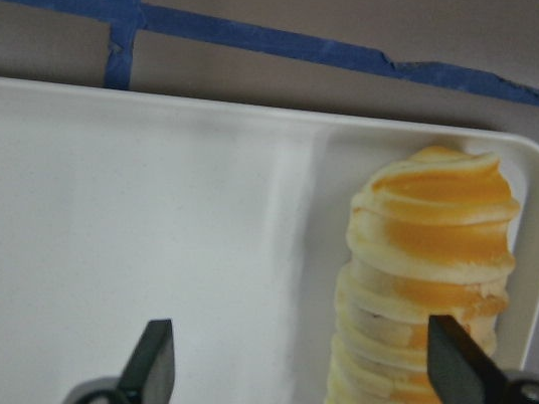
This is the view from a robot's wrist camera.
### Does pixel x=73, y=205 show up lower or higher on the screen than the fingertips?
Pixel x=73, y=205 is higher in the image.

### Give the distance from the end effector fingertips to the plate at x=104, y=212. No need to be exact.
Distance is 9 centimeters.

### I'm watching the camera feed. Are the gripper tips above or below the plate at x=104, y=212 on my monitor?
The gripper tips appear below the plate at x=104, y=212 in the image.

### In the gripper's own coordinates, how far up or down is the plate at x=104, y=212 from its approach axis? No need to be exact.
Move the gripper 3 centimeters up.

